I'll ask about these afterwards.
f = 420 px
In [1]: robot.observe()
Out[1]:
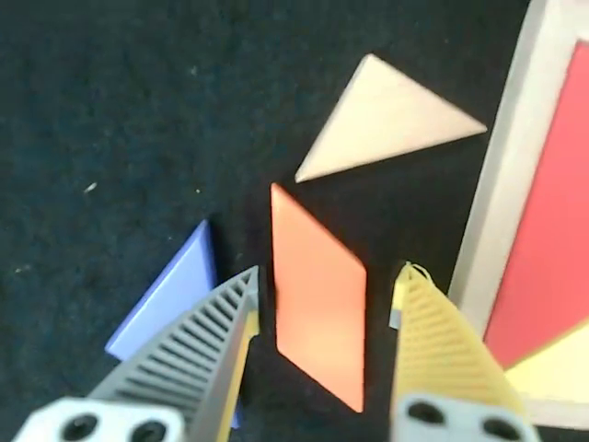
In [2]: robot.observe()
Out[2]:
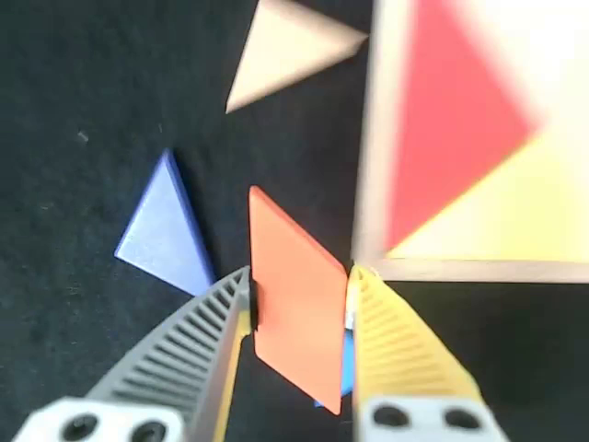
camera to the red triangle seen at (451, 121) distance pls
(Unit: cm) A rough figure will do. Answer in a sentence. The distance between the lens and the red triangle seen at (451, 121) is 15 centimetres.
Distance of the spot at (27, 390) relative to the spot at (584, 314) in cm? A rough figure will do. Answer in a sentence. As the crow flies, the spot at (584, 314) to the spot at (27, 390) is 27 centimetres.
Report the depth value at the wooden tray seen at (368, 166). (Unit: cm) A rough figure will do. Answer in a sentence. The distance from the camera to the wooden tray seen at (368, 166) comes out to 16 centimetres.
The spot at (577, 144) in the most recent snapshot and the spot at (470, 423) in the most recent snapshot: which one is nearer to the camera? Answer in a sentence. From the camera's viewpoint, the closer of the spot at (577, 144) in the most recent snapshot and the spot at (470, 423) in the most recent snapshot is the spot at (470, 423) in the most recent snapshot.
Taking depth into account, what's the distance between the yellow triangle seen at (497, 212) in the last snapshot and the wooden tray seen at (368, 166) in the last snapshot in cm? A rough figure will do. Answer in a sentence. From the yellow triangle seen at (497, 212) in the last snapshot to the wooden tray seen at (368, 166) in the last snapshot it is 6 centimetres.
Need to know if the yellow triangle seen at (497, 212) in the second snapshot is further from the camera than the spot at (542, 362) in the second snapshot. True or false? False.
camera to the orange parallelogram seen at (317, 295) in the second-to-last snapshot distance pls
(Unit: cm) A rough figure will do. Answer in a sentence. The orange parallelogram seen at (317, 295) in the second-to-last snapshot lies at roughly 12 centimetres from the camera.
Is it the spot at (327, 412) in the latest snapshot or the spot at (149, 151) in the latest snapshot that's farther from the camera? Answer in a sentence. Between the spot at (327, 412) in the latest snapshot and the spot at (149, 151) in the latest snapshot, the object deeper in the scene is the spot at (327, 412) in the latest snapshot.
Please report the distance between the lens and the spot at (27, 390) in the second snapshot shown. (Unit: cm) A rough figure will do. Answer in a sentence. The distance between the lens and the spot at (27, 390) in the second snapshot shown is 21 centimetres.
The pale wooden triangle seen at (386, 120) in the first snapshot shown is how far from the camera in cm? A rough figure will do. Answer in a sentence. The camera sees the pale wooden triangle seen at (386, 120) in the first snapshot shown at a depth of 11 centimetres.
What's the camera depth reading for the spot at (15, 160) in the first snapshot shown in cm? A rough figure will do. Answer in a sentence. The estimated depth of the spot at (15, 160) in the first snapshot shown from the camera is 11 centimetres.
